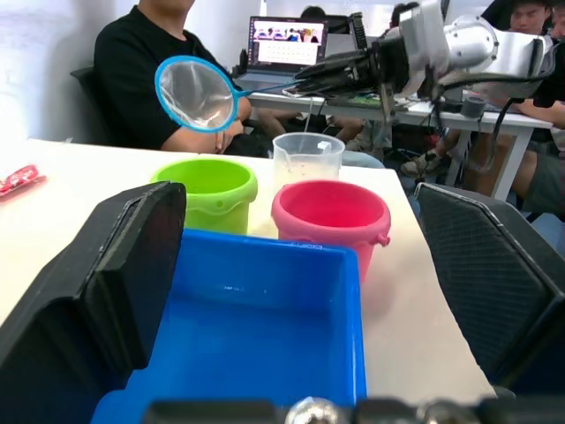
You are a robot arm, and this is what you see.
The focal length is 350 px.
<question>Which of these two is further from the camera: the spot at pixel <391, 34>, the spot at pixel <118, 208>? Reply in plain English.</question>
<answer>The spot at pixel <391, 34> is the more distant one.</answer>
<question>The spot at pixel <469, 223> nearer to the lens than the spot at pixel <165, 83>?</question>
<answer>yes</answer>
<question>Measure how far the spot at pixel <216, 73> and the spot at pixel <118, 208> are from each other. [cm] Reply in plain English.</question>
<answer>About 29.2 centimetres, straight-line.</answer>
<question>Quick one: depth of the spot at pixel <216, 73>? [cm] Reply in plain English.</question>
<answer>It's 33.1 centimetres away.</answer>
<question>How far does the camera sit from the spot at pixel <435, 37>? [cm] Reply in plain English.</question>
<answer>About 31.6 centimetres from the camera.</answer>
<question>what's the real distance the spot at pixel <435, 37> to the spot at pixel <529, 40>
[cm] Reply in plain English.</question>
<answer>I get 11.8 centimetres.</answer>
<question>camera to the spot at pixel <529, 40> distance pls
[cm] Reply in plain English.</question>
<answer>Depth: 35.0 centimetres.</answer>
